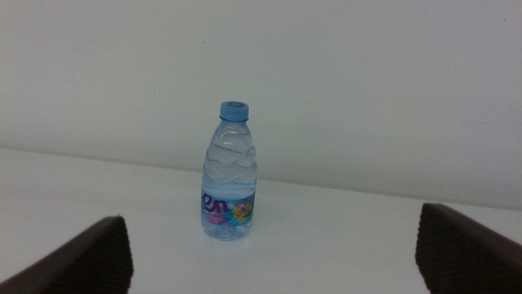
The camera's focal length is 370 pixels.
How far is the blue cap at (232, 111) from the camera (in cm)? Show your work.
Physical size ≈ 3.0 cm
Edge pixels: (220, 111), (248, 111)
Size in the image = 248 − 220 = 28 px
Distance = focal length × physical size / size in the image = 370 × 3.0 / 28 = 39.6 cm
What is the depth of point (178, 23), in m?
0.580
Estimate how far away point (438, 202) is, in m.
0.664
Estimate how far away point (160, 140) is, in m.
0.658
